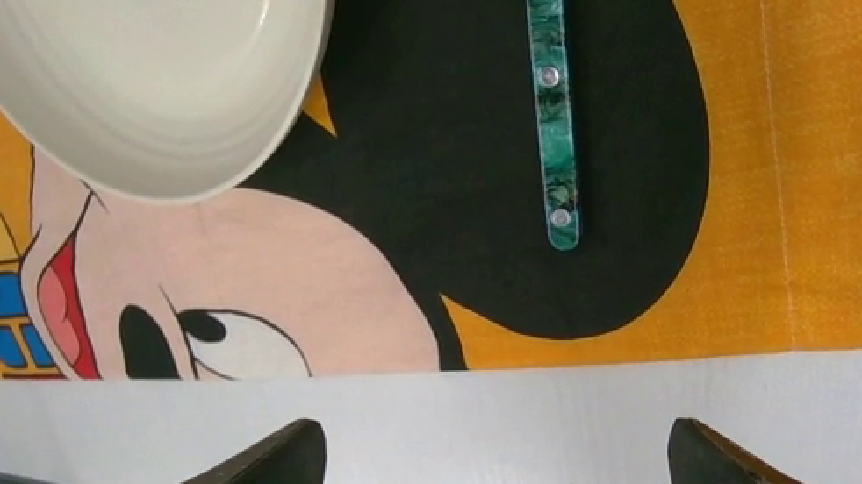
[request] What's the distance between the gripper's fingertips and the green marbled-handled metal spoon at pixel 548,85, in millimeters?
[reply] It's 122mm.
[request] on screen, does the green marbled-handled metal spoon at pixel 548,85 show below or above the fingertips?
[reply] The green marbled-handled metal spoon at pixel 548,85 appears above the fingertips in the image.
